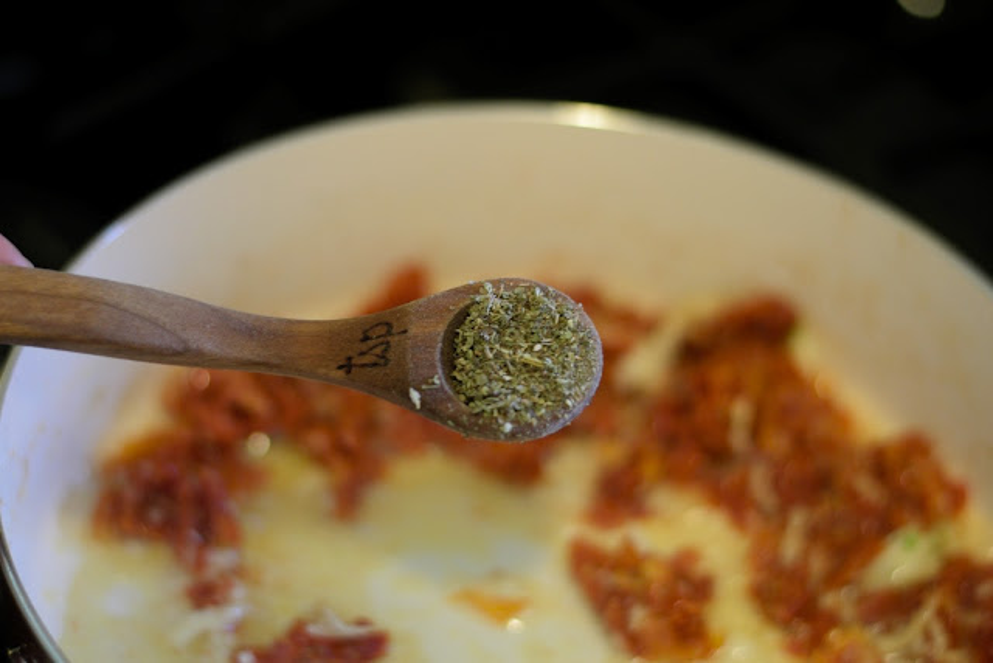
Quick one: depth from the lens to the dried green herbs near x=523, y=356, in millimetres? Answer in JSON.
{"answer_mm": 258}
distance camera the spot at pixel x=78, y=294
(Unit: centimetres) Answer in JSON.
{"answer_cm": 24.2}
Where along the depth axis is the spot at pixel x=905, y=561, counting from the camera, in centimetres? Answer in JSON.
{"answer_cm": 30.5}
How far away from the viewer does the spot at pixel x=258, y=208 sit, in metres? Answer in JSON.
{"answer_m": 0.336}
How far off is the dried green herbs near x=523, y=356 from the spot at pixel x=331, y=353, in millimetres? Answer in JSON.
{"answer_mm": 35}
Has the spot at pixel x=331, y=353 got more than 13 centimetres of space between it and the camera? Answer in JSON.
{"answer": true}
